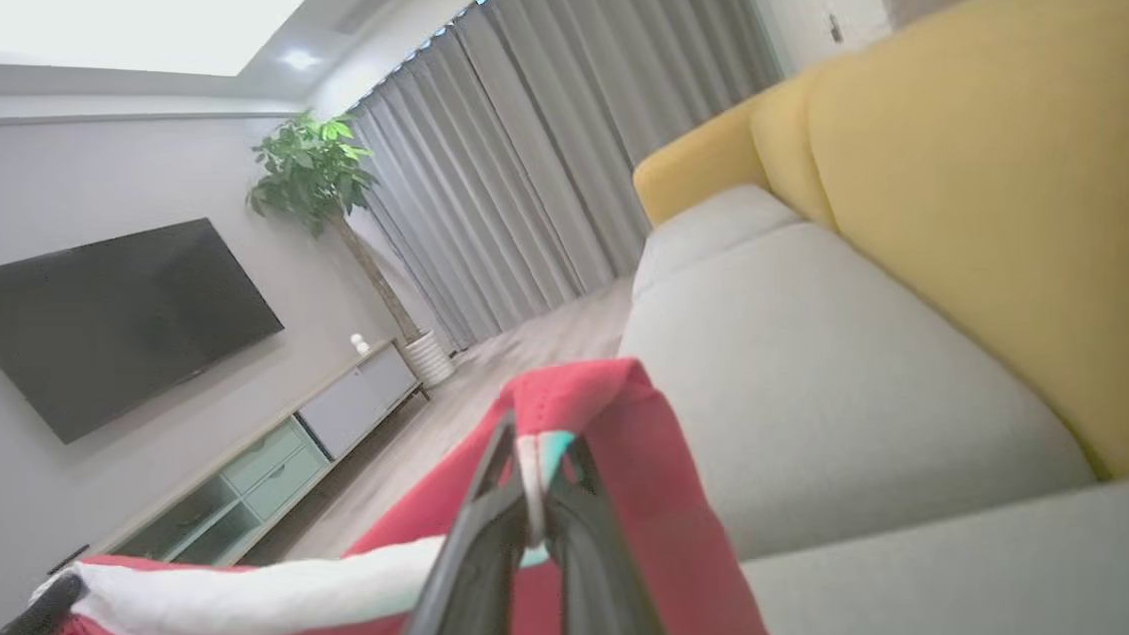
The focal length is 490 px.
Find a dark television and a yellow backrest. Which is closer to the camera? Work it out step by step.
Dark television: at (106, 319), depth ≈ 209.1 cm
Yellow backrest: at (993, 120), depth ≈ 44.5 cm
Depths: 44.5 < 209.1
Closer: yellow backrest
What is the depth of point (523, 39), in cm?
324.5
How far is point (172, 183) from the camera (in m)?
2.653
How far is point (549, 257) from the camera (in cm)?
380.5
